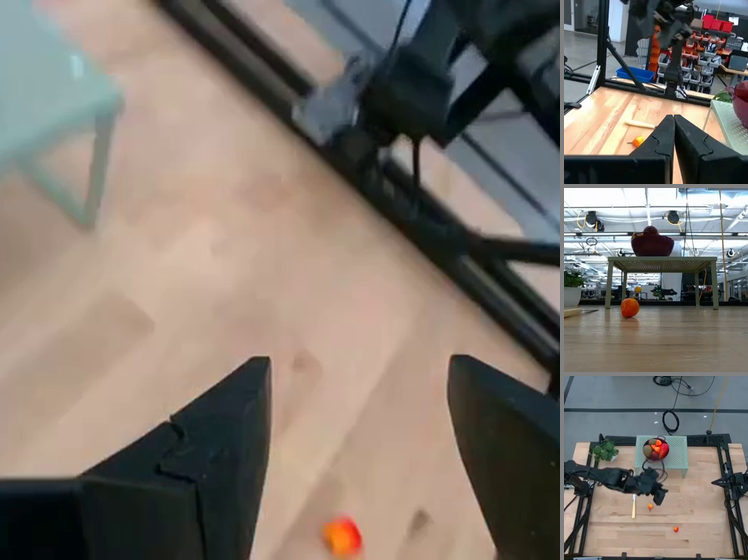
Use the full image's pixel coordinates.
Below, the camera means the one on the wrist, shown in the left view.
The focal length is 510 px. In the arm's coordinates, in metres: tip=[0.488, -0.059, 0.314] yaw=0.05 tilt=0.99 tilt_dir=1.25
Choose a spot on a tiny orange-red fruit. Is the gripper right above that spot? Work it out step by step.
Tiny orange-red fruit: at (345, 535)
Spot straight below the gripper: (107, 519)
Offset right in the image ~ 0.173 m
Offset up in the image ~ -0.005 m
Image right, in the arm's axes = (cos(yaw), sin(yaw)) = (cos(0.05), sin(0.05)) = (0.999, 0.050)
Image up, in the arm's axes = (-sin(yaw), cos(yaw)) = (-0.050, 0.999)
Move = offset right * image right + offset up * image up = 0.173 * (0.999, 0.050) + (-0.005) * (-0.050, 0.999) = (0.173, 0.004) m
New position = tip + move = (0.488, -0.059) + (0.173, 0.004) = (0.661, -0.055) m
Length of the move = sqrt(0.173**2 + 0.004**2) = 0.173 m
Lined up (within 0.02 m)? 0.173 >= 0.02, so no
